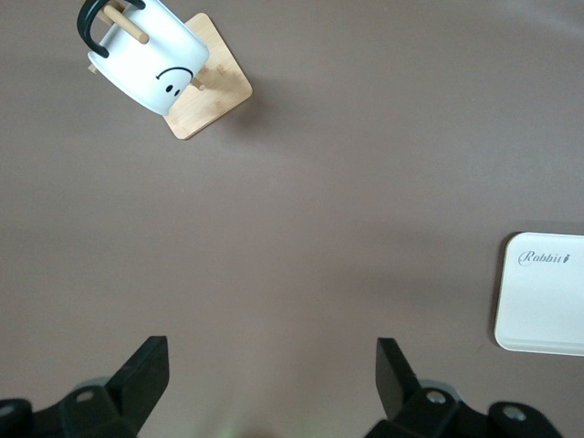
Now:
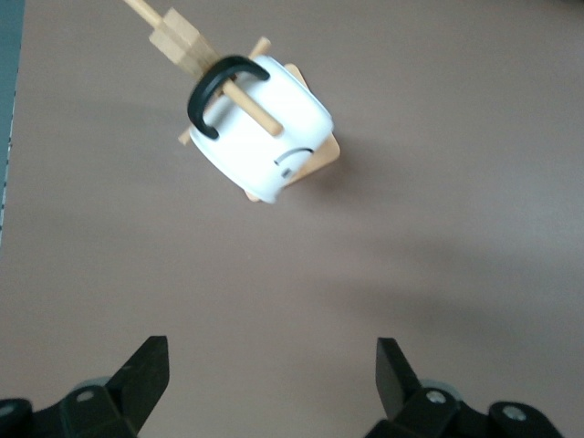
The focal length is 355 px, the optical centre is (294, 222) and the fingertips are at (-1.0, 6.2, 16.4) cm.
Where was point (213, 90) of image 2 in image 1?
[96, 12]
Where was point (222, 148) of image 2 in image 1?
[115, 65]
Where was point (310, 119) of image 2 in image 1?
[183, 40]
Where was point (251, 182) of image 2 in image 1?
[144, 93]
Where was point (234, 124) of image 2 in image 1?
[122, 44]
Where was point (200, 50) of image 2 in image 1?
out of view
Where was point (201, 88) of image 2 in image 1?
[85, 10]
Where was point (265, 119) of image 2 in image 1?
[134, 29]
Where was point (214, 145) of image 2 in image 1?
[109, 63]
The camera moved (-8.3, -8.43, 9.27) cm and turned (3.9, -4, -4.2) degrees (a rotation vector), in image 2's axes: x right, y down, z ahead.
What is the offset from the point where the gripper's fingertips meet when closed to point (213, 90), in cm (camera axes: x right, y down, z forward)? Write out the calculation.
In image 1: (96, 12)
Lens distortion: small
With the camera's turn undone = (96, 12) rotated by (-3.9, 4, 4.2) degrees = (148, 38)
Disparity in x = 148 - 213 = -65 px
Pixels from centre = 148 - 294 = -146 px
Depth = (focal length * move right - pixels from centre * move ahead) / disparity = (355 * (-8.3) - (-146) * 9.27) / (-65) = (-2946.5 - (-1353.42)) / (-65) = -1593.08 / (-65) = 24.5 cm
Right of the camera = (x - centre x) * depth / focal length = (213 - 294) * 24.5 / 355 = -5.6 cm
Down from the camera = (y - centre y) * depth / focal length = (90 - 222) * 24.5 / 355 = -9.1 cm
Offset = (right, down, depth) - fingertips = (-5.6, -9.1, 24.5) - (-1.0, 6.2, 16.4) = (-4.6, -15.3, 8.1) cm
Between the fingers? no
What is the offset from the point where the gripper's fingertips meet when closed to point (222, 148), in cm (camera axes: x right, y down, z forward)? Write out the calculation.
In image 1: (115, 65)
Lens distortion: small
With the camera's turn undone = (115, 65) rotated by (-3.9, 4, 4.2) degrees = (160, 86)
Disparity in x = 160 - 222 = -62 px
Pixels from centre = 160 - 294 = -134 px
Depth = (focal length * move right - pixels from centre * move ahead) / disparity = (355 * (-8.3) - (-134) * 9.27) / (-62) = (-2946.5 - (-1242.18)) / (-62) = -1704.32 / (-62) = 27.5 cm
Right of the camera = (x - centre x) * depth / focal length = (222 - 294) * 27.5 / 355 = -5.6 cm
Down from the camera = (y - centre y) * depth / focal length = (148 - 222) * 27.5 / 355 = -5.7 cm
Offset = (right, down, depth) - fingertips = (-5.6, -5.7, 27.5) - (-1.0, 6.2, 16.4) = (-4.6, -11.9, 11.1) cm
Between the fingers? no
